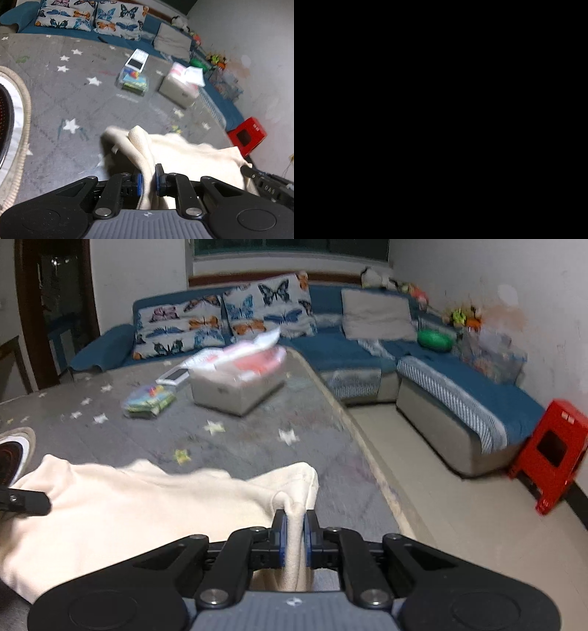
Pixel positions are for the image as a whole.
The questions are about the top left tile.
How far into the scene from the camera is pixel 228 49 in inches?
76.63

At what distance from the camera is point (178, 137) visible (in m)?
0.255

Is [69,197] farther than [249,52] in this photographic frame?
No

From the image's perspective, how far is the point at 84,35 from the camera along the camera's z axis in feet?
3.999

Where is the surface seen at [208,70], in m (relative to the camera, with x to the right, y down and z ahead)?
(0.870, -0.707, 2.012)

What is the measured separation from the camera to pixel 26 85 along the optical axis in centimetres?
19.6

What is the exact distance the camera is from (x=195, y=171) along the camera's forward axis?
222mm

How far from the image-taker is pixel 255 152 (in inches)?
62.71

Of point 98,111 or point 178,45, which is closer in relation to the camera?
point 98,111

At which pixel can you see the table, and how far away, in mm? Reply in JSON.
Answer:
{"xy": [81, 100], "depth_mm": 235}

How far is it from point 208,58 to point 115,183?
7.885 ft

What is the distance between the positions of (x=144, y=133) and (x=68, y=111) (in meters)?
0.120

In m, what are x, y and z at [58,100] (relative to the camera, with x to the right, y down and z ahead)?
(-0.137, -0.031, 0.212)

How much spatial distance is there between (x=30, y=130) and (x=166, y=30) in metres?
2.174

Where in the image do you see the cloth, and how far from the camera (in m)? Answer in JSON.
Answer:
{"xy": [191, 156], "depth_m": 0.238}

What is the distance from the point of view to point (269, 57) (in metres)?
1.427

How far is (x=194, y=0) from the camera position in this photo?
2344 mm

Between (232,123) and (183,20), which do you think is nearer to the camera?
(232,123)

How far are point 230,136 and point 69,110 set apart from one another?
1.713 m
